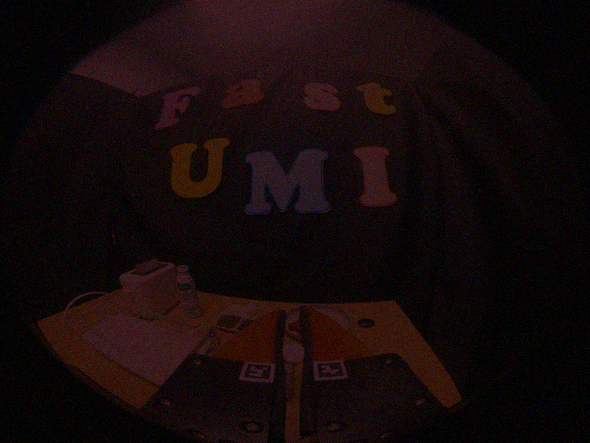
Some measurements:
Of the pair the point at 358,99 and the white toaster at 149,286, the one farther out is the point at 358,99.
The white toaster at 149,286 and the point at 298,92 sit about 1124 mm from each other.
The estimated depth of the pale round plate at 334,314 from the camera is 573 mm.
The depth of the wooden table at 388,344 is 387 mm.
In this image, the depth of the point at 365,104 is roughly 803 mm.
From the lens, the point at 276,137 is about 824 mm away.
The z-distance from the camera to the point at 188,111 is 824 mm.
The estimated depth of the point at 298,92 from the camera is 814 mm.
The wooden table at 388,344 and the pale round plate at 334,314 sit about 222 mm from each other.
